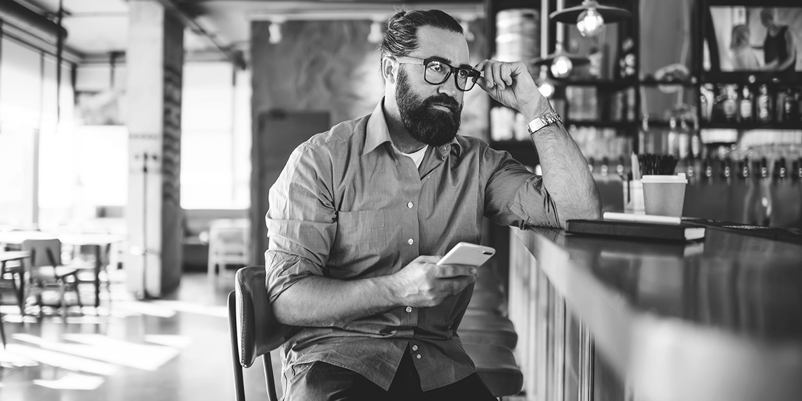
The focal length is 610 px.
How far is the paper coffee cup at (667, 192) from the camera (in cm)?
152.7
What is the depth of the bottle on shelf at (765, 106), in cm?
446.9
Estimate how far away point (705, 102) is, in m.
4.648
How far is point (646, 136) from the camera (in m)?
4.867
